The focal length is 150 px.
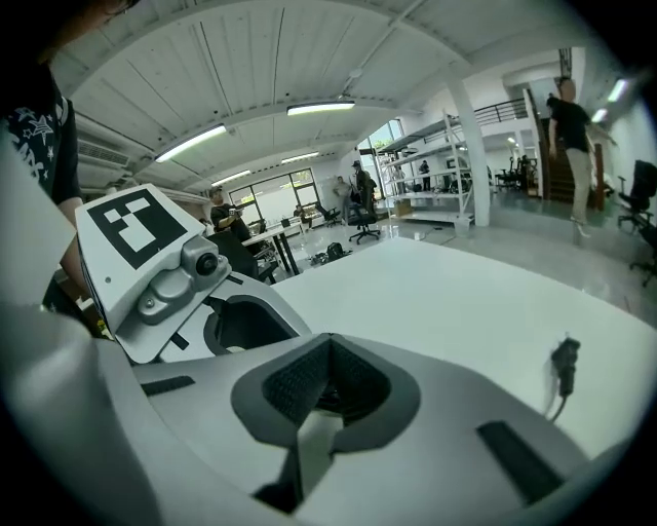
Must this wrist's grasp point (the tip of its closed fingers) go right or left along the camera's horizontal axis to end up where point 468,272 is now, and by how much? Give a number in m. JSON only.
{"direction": "right", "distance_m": 0.229}

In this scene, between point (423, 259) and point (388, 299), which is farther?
point (423, 259)

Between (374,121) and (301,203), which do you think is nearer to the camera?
(374,121)

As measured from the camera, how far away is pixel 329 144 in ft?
13.02

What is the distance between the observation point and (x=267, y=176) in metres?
4.61

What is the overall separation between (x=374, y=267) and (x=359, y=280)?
0.05 meters

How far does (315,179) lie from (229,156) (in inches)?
105.45

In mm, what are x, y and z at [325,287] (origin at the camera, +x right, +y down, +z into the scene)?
(-6, 55, 311)

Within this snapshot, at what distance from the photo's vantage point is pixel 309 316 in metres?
0.24

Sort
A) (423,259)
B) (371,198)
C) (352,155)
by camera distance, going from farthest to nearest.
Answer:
(352,155)
(371,198)
(423,259)

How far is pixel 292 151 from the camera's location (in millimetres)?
3853

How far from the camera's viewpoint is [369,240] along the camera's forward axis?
294.2cm

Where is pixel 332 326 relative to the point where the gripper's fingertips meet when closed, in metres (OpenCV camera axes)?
(0.011, 0.040, 0.102)

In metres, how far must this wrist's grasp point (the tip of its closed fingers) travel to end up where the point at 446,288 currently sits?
0.20

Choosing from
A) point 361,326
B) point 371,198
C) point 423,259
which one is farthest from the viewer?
point 371,198

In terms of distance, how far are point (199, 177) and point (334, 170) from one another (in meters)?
4.10

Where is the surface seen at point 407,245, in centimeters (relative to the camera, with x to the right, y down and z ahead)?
(19.5, -3.7, 36.4)

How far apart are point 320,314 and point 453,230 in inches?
117.24

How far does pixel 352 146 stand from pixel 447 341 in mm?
5607

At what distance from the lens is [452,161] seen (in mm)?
1881

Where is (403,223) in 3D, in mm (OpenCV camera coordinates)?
(1716, -836, 3304)

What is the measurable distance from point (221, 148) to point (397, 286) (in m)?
4.31

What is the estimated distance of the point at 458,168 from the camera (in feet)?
5.62

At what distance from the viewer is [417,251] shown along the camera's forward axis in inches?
12.62

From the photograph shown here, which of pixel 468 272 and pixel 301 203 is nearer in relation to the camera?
pixel 468 272

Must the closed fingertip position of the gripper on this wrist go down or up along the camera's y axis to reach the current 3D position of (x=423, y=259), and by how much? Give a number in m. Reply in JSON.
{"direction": "up", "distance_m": 0.054}

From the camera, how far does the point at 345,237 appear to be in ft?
11.61
